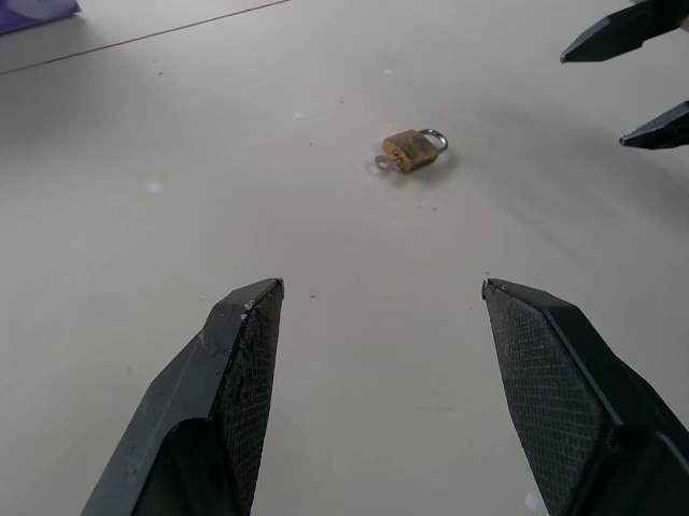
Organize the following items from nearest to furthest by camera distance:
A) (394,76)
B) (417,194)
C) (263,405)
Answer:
(263,405) → (417,194) → (394,76)

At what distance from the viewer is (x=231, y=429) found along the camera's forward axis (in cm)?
6.4

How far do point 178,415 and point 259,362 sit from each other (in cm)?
2.1

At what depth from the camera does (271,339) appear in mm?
88

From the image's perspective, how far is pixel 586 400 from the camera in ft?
0.202

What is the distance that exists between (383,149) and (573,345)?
0.197 metres

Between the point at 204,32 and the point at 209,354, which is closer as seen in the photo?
the point at 209,354

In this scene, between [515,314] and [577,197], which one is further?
[577,197]

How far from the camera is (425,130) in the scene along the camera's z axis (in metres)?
0.260

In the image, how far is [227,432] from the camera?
0.206 feet

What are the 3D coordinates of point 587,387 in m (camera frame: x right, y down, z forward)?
(0.036, 0.019, 0.062)

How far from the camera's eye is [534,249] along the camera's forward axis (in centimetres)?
22.2

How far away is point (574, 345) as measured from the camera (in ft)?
0.221

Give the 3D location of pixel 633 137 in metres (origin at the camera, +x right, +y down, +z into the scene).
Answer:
(0.154, -0.067, 0.224)

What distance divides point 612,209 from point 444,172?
11.1 centimetres

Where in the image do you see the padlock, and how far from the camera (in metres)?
[412,148], 0.242 metres

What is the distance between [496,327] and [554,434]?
31mm

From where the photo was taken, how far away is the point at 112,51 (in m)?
0.255
